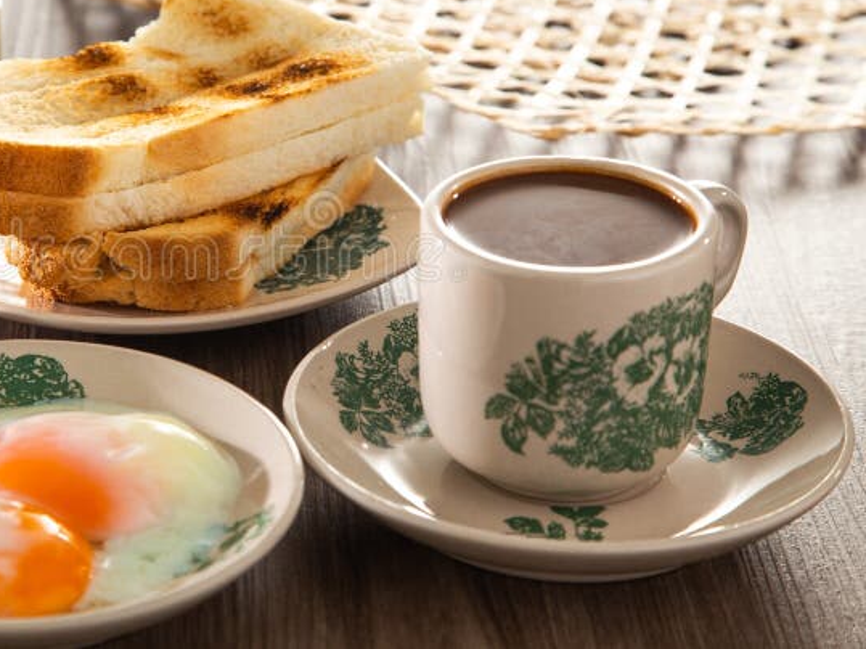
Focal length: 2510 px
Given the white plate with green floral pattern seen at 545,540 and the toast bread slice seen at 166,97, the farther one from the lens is the toast bread slice.
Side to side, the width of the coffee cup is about 7.9 centimeters.
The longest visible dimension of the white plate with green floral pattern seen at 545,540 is 12.9 centimeters.
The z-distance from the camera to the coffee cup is 56.2 centimeters.
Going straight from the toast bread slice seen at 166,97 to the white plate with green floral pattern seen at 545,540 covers 23.7 centimeters.
